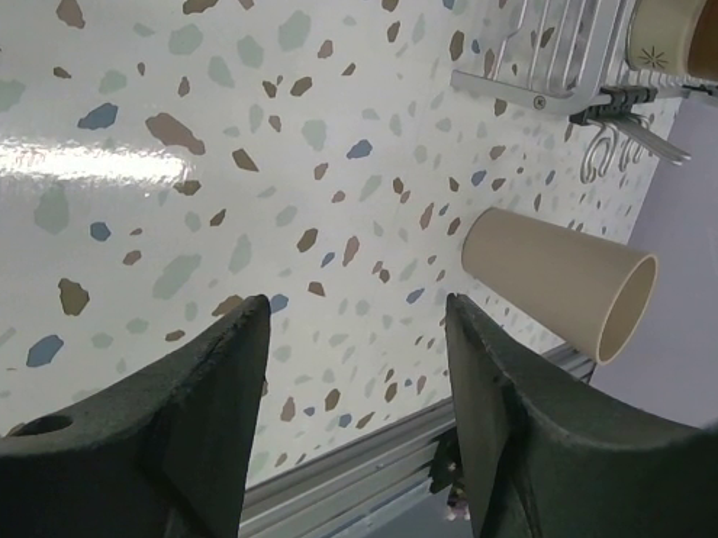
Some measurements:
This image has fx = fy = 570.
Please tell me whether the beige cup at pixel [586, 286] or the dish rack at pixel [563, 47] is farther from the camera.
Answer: The dish rack.
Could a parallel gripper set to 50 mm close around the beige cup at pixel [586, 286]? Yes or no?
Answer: No.
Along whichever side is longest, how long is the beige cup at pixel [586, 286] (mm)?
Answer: 145 mm.
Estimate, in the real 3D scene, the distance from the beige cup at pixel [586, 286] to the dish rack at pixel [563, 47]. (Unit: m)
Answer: 0.200 m.
